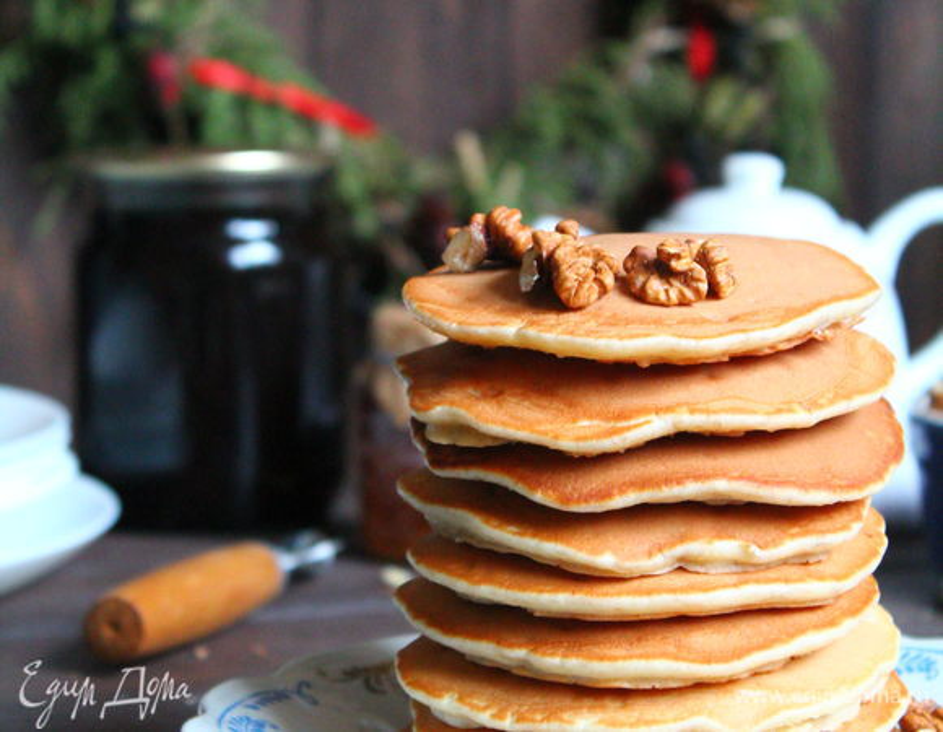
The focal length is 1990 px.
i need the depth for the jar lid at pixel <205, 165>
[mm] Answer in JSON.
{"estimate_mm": 732}

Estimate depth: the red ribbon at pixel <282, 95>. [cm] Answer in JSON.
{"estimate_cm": 82.4}

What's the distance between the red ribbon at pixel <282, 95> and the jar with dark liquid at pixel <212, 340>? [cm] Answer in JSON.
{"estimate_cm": 13.3}

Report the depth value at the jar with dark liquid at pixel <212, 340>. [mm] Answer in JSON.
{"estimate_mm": 742}

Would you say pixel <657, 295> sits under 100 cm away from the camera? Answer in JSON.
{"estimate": true}

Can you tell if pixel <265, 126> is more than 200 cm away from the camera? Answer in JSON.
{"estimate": false}

